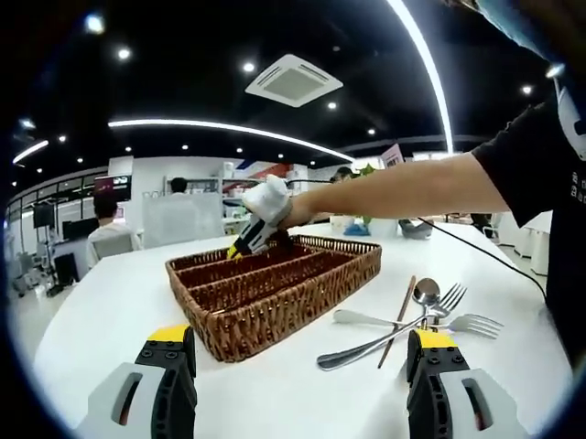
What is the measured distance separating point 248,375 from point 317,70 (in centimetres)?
225.0

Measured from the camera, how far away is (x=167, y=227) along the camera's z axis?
79.7cm

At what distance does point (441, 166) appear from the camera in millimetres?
221

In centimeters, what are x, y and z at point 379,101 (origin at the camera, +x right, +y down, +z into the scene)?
(112.5, -197.8, 217.9)

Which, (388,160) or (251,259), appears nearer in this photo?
(251,259)

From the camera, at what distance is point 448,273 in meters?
0.298

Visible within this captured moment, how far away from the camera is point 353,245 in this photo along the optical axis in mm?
405

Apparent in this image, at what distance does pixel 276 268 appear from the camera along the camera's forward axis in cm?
27.2

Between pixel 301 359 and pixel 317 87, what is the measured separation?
2.432 meters

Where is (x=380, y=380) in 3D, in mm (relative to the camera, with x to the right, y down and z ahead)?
(55, 104, 101)

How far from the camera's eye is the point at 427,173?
234mm

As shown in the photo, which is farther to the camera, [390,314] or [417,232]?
[417,232]

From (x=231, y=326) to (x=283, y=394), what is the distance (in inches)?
2.57

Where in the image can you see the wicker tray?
(275,293)

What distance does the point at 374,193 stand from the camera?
0.949 feet

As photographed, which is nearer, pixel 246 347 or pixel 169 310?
pixel 246 347

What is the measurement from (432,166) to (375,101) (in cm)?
286.1

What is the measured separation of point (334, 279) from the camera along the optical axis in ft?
0.764
